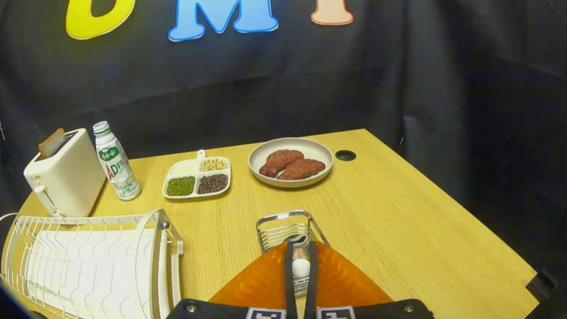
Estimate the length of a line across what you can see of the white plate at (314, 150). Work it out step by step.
Real size: about 19.2 cm
Edges: (248, 162), (332, 162)
Size in pixels = 332 - 248 = 84 px
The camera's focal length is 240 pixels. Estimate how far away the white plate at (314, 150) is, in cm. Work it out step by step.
Distance from the camera = focal length * real size / size in pixels = 240 * 19.2 / 84 = 54.9 cm
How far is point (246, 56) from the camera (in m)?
0.700
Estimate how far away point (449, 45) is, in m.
0.666
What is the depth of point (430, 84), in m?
0.787
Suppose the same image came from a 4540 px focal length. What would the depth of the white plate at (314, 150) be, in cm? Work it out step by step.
Distance from the camera = focal length * real size / size in pixels = 4540 * 19.2 / 84 = 1037.7 cm
